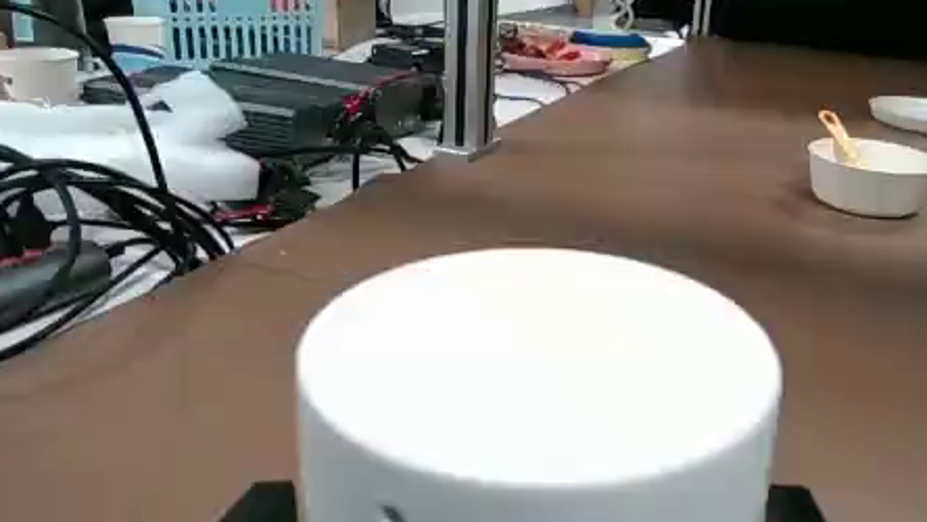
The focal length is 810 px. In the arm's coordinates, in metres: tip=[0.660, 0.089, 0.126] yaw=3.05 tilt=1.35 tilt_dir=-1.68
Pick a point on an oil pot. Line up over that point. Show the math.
Oil pot: pixel (537, 472)
Spot straight below the gripper: below the picture
Gap right in the picture ≈ 0.003 m
Gap up in the picture ≈ -0.063 m (measured in the arm's xy plane; from this camera angle, the point appears above the landing spot)
Picture right, in the arm's axes = (cos(yaw), sin(yaw)) = (cos(3.05), sin(3.05)) = (-0.996, 0.091)
Picture up, in the arm's axes = (-sin(yaw), cos(yaw)) = (-0.091, -0.996)
Move = gap right × picture right + gap up × picture up = 0.003 × (-0.996, 0.091) + (-0.063) × (-0.091, -0.996) = (0.003, 0.063) m
Target = tip + move = (0.660, 0.089) + (0.003, 0.063) = (0.663, 0.152) m
Distance to move = √(0.003² + 0.063²) = 0.063 m
Lined up before the move (within 0.02 m)? 0.063 ≥ 0.02, so no
